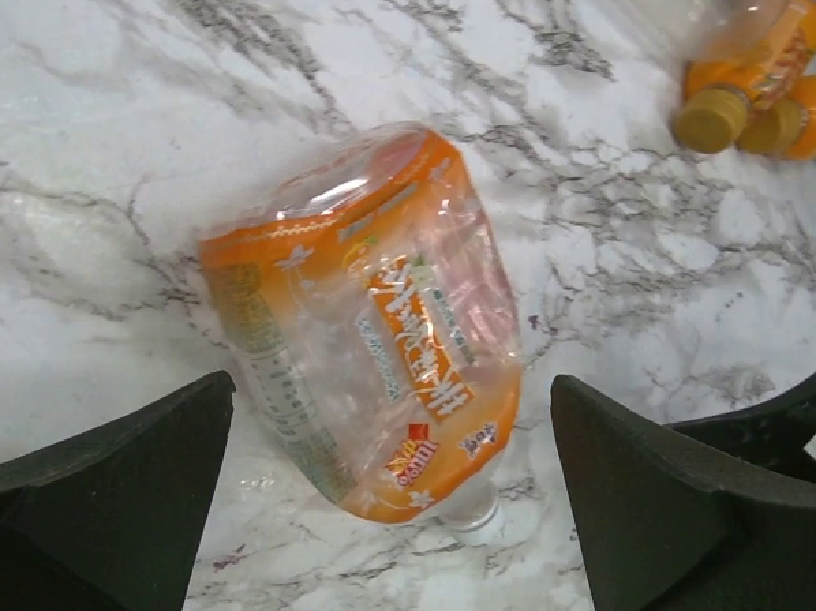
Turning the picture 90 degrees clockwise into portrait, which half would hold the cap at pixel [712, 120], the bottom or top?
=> bottom
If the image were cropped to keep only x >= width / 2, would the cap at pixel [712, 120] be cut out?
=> no
